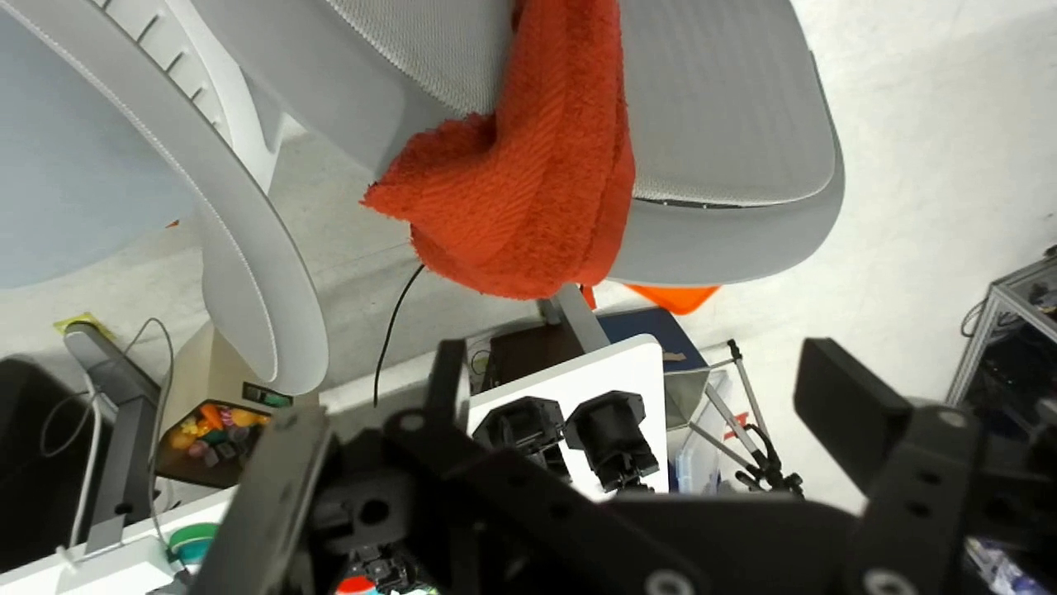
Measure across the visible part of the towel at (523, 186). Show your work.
Actual size ≈ 14.0 cm
Opposite edges: (450, 279), (623, 61)
Size in pixels = √((623 - 450)² + (279 - 61)²) = 278 px
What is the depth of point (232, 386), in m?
1.343
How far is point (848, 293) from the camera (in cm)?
201.9
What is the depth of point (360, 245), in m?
1.407
